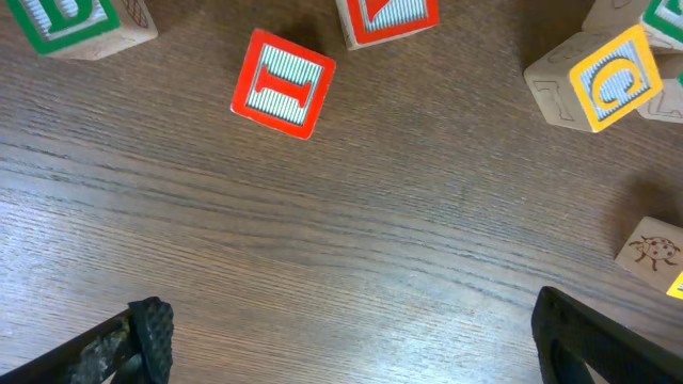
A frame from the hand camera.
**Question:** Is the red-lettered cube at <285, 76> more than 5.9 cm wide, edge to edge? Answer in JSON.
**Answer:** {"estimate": false}

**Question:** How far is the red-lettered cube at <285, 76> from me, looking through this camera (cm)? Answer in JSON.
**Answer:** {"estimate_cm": 12.2}

